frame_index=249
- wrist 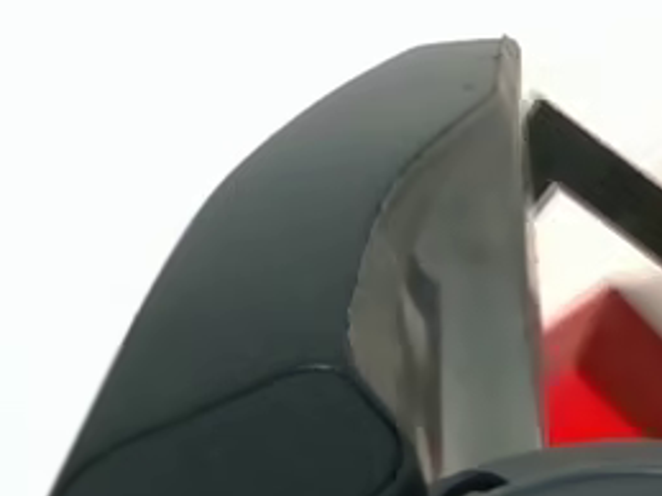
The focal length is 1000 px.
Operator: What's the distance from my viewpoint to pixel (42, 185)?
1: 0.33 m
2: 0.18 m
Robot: 1: 0.33 m
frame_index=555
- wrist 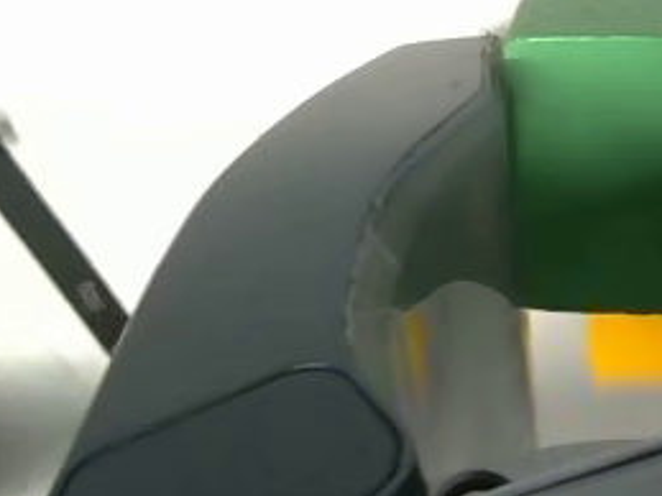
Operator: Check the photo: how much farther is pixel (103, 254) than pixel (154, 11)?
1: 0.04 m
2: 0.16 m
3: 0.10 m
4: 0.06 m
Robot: 4: 0.06 m
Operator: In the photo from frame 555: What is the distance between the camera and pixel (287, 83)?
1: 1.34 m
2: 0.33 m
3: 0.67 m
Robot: 2: 0.33 m
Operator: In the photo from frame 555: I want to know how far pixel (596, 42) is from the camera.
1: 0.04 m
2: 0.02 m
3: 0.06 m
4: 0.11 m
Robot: 4: 0.11 m
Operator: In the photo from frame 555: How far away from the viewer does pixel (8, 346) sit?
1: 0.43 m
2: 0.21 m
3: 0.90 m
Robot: 1: 0.43 m
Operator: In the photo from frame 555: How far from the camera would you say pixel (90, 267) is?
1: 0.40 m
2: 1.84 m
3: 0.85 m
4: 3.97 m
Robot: 1: 0.40 m
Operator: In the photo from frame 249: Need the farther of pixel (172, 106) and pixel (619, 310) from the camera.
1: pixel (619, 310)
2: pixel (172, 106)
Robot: 2: pixel (172, 106)
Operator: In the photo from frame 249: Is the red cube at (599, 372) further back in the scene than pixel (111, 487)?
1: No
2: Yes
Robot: 2: Yes
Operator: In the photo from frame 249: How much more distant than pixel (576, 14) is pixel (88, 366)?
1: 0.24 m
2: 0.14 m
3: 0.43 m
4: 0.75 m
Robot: 2: 0.14 m
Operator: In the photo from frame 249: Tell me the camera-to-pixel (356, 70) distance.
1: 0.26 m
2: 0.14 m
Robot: 1: 0.26 m
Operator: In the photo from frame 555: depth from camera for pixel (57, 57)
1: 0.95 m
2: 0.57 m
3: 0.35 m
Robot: 3: 0.35 m
